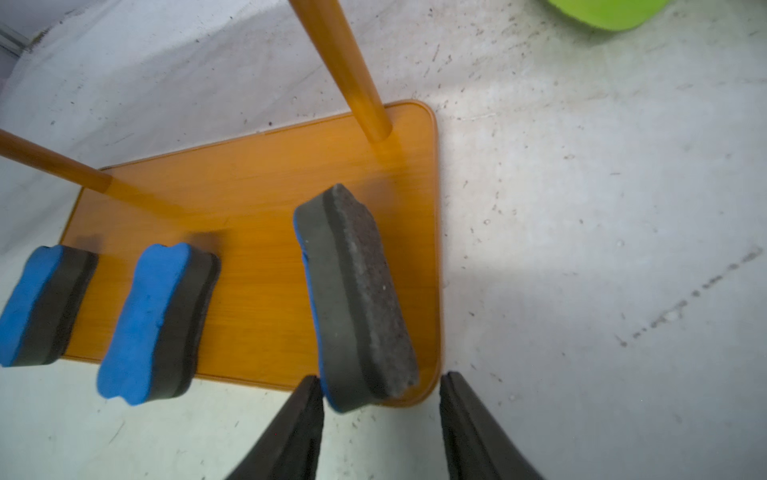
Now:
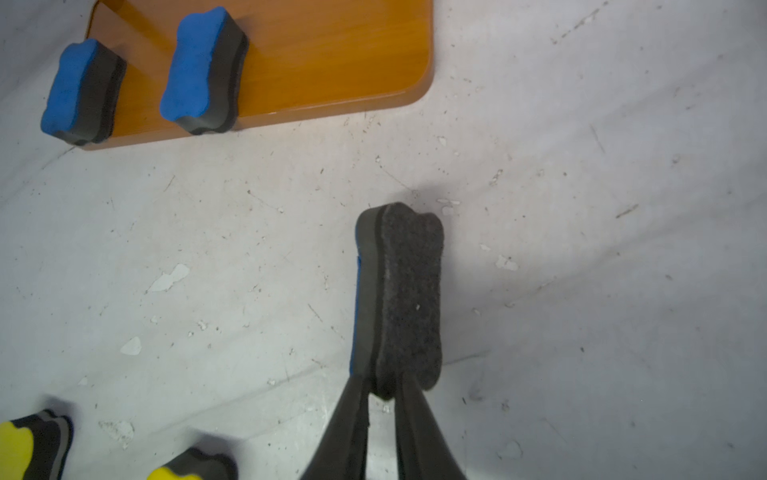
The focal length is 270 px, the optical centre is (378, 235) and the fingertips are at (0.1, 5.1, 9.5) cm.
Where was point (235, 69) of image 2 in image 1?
[198, 310]
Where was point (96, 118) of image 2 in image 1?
[48, 340]
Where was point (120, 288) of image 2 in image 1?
out of view
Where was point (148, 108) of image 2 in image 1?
[106, 328]
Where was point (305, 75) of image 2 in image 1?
[278, 335]
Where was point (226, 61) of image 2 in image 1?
[185, 311]
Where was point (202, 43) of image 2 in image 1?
[157, 294]
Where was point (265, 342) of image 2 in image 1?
out of view
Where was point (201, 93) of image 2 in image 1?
[142, 376]
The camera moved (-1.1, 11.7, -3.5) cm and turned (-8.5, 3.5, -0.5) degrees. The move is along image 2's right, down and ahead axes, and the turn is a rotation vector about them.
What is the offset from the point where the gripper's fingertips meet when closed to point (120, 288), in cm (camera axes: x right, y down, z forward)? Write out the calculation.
Same point in image 1: out of view, so can't triangulate
Depth ≈ 19.2 cm
Right of the camera ≈ -18.5 cm
Down from the camera ≈ 3.5 cm
From the fingertips = (right, down, depth) - fingertips = (-18.5, 3.5, 19.2) - (0.1, 5.1, 9.5) = (-18.6, -1.6, 9.7) cm
Between the fingers? no
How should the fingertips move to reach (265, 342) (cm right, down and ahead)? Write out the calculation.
Same point in image 1: out of view, so can't triangulate
Depth ≈ 15.3 cm
Right of the camera ≈ -6.5 cm
Down from the camera ≈ 5.6 cm
From the fingertips = (right, down, depth) - fingertips = (-6.5, 5.6, 15.3) - (0.1, 5.1, 9.5) = (-6.6, 0.5, 5.8) cm
Between the fingers? no
